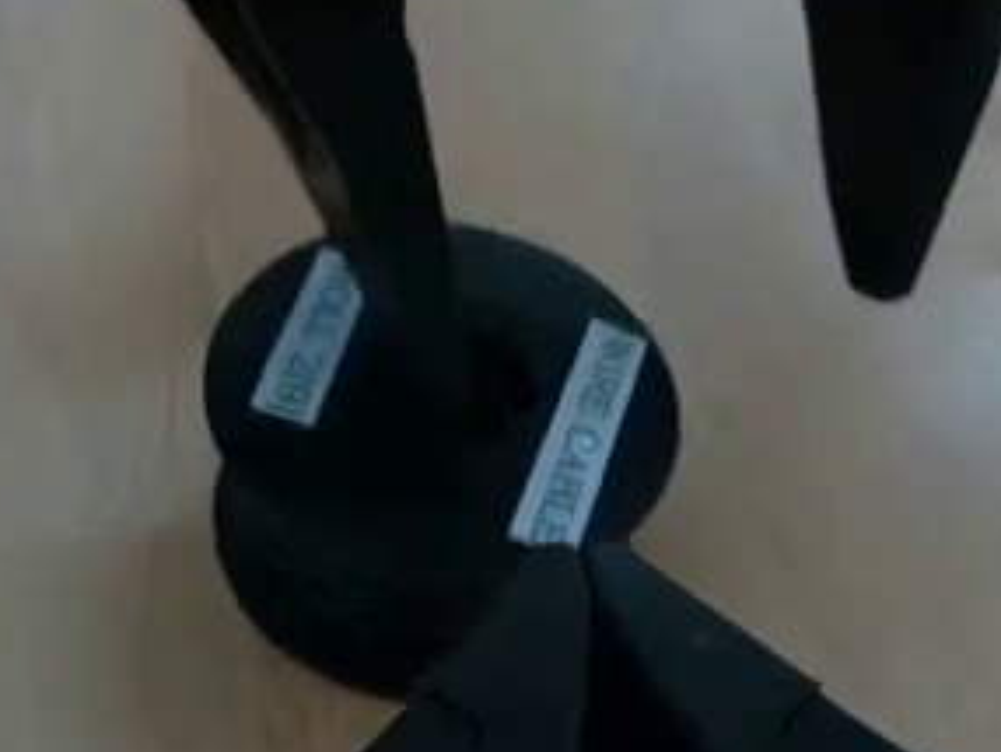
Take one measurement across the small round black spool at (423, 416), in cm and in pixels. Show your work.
Real size ≈ 7.1 cm
Edge pixels: (221, 558), (605, 290)
Size in pixels = √((605 - 221)² + (558 - 290)²) = 468 px
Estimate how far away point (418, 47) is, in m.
0.272
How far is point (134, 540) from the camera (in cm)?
17.8
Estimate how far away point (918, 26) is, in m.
0.164
